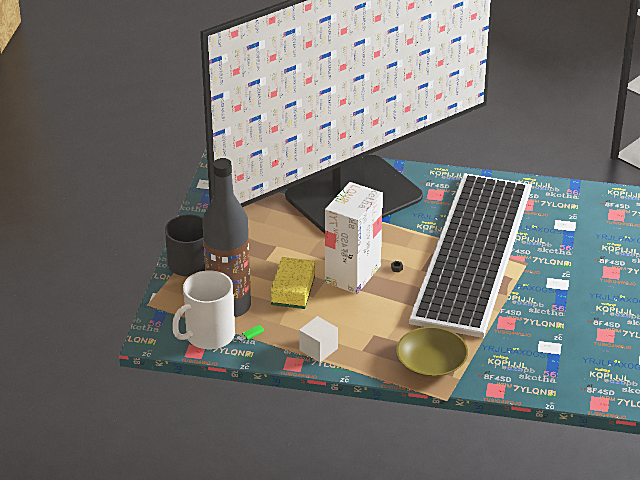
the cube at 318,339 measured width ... 0.07 m
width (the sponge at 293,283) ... 0.06 m
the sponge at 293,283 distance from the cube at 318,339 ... 0.16 m
